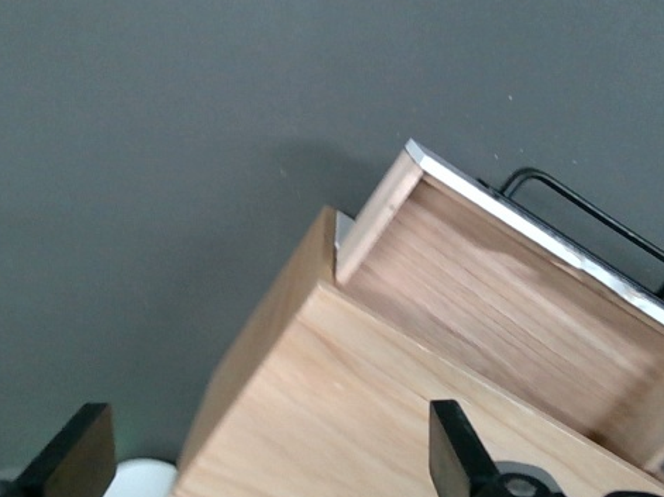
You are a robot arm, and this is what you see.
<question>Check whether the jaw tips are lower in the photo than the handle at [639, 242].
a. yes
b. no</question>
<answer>a. yes</answer>
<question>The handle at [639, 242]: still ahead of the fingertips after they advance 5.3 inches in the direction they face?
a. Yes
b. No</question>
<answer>a. Yes</answer>
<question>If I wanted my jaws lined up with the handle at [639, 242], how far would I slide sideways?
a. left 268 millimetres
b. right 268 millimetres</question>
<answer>b. right 268 millimetres</answer>
